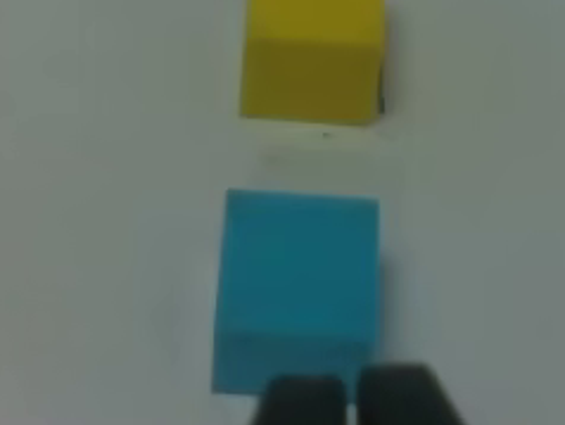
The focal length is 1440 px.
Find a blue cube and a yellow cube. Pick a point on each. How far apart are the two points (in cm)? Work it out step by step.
Blue cube: pixel (297, 290), depth ≈ 35.5 cm
Yellow cube: pixel (314, 53), depth ≈ 40.6 cm
Offset across the image ≈ 5.9 cm
Depth offset = 40.6 - 35.5 = 5.1 cm
Distance = √(offset across the image² + depth offset²) = √(5.9² + 5.1²) = 7.8 cm
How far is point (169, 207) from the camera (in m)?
0.413
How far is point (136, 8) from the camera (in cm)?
45.7
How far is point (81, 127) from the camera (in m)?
0.428
